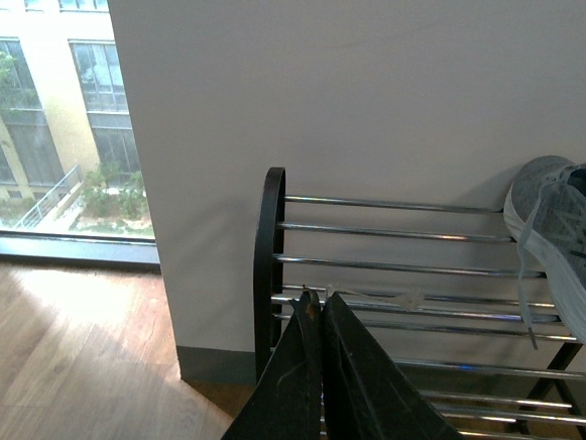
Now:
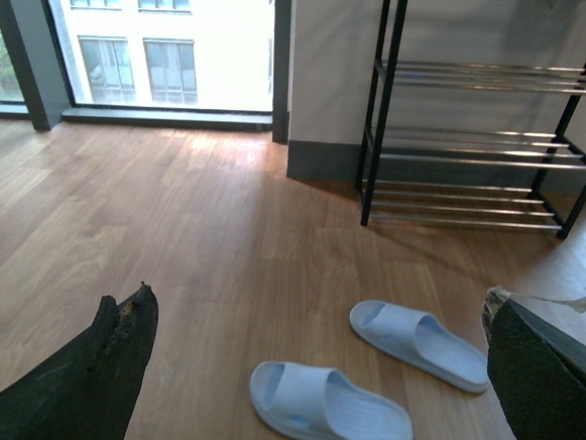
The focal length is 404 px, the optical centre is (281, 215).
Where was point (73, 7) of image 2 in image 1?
[66, 12]
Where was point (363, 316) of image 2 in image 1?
hidden
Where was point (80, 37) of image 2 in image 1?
[73, 42]
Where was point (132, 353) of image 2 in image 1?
on the gripper
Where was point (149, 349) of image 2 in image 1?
on the gripper
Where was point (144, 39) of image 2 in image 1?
hidden
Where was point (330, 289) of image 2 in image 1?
hidden
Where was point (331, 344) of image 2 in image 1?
hidden
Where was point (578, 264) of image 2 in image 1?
hidden
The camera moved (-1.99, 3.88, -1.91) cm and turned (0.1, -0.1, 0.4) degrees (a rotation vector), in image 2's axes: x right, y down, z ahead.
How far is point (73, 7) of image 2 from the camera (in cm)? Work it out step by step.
In image 1: (66, 12)
Lens distortion: small
Corrected for the turn = (66, 12) rotated by (-0.1, 0.1, -0.4) degrees = (66, 15)
Shift in y = 15 - 7 = 8 px, too small to triangulate
Depth by eye ≈ 158.3 cm
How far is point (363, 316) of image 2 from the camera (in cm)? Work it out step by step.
In image 1: hidden, so can't triangulate
Depth by eye ≈ 72.5 cm
